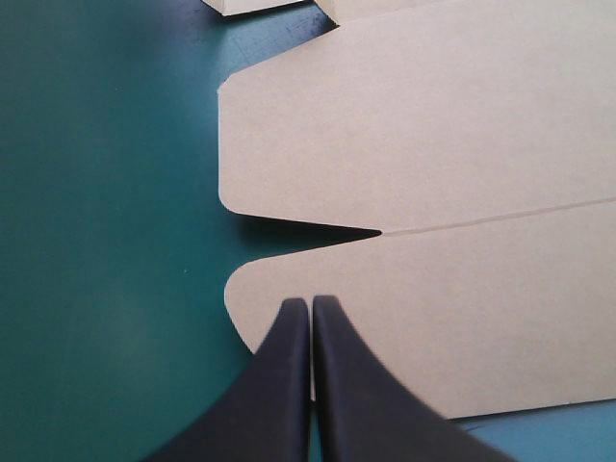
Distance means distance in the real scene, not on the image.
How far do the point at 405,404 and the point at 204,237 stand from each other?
26.2cm

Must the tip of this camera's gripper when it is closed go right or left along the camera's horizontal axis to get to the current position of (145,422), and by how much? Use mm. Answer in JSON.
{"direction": "left", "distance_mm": 88}

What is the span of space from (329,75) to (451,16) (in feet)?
0.370

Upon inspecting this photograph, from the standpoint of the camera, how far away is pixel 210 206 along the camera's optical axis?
1.094ft

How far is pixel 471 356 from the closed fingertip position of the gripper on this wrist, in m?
0.160

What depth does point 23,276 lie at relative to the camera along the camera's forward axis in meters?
0.331

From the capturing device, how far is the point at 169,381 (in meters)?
0.271

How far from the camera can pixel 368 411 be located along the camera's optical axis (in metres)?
0.070

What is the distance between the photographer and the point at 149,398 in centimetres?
26.8

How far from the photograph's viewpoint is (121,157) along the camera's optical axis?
37.6 cm

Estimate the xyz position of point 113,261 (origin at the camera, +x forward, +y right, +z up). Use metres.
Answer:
(0.324, -0.129, -0.037)

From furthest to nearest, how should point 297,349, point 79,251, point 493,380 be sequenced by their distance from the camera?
point 79,251 → point 493,380 → point 297,349

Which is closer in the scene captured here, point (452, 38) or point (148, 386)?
point (148, 386)

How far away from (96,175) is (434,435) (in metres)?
0.359

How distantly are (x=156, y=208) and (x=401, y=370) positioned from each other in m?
0.200

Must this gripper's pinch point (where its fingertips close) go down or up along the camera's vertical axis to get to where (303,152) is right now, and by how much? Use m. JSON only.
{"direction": "up", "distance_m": 0.071}

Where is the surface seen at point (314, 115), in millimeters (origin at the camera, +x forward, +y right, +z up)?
(362, 8, 70)

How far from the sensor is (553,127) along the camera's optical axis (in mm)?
316

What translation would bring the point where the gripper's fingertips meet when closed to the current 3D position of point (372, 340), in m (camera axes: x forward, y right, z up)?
(0.142, 0.036, -0.042)

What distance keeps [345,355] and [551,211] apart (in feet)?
0.794

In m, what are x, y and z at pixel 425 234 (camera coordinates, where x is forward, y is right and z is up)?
(0.291, 0.074, -0.017)

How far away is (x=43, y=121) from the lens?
417 millimetres

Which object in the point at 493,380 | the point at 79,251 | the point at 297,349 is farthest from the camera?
the point at 79,251

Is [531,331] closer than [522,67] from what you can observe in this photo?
Yes

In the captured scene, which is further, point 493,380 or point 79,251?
point 79,251

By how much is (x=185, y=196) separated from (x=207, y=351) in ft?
0.382

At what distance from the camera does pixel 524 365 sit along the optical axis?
0.241 m
